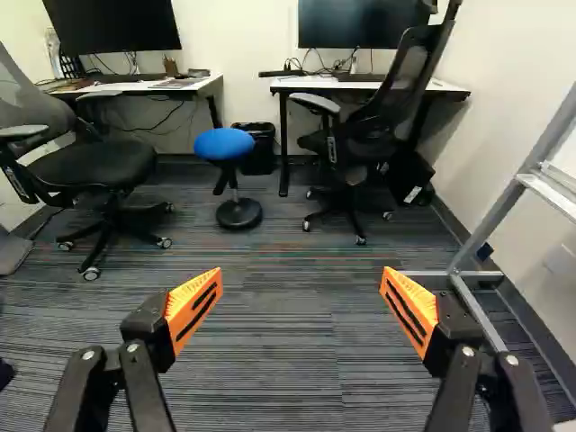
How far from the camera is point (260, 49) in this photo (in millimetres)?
1575

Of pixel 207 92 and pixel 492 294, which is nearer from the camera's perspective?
pixel 492 294

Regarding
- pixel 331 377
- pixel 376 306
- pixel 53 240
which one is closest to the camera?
pixel 331 377

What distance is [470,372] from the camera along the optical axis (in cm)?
9.1

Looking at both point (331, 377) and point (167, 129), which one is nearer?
point (331, 377)

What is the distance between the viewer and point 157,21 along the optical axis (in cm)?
131.4

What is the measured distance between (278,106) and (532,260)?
6.309ft

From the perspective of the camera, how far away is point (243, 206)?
1.49 metres

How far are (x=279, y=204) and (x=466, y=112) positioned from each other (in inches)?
53.44

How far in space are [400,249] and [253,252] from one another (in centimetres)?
90.1

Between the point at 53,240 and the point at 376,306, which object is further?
the point at 53,240

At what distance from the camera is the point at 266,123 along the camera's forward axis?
1879 mm

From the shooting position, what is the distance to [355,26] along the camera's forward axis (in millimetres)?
1337

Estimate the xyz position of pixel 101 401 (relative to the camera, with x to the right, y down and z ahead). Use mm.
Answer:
(-92, 84, 95)

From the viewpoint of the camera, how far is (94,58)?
62.46 inches

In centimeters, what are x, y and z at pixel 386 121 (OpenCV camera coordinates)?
(41.4, -47.5, 97.1)

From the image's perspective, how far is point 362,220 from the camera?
152.1 cm

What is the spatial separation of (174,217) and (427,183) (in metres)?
1.85

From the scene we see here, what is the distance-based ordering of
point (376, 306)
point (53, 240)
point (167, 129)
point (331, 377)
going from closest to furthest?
point (331, 377), point (376, 306), point (53, 240), point (167, 129)

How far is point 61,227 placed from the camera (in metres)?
1.43

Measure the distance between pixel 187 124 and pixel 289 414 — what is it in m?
2.21

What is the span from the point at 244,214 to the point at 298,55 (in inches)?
49.73

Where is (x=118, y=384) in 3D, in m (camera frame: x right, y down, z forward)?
(-0.088, 0.080, 0.103)
